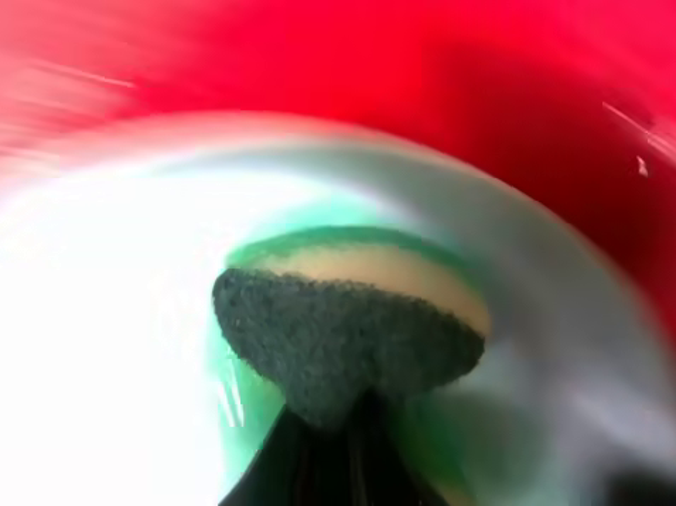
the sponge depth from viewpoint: 89mm.
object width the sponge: 48mm.
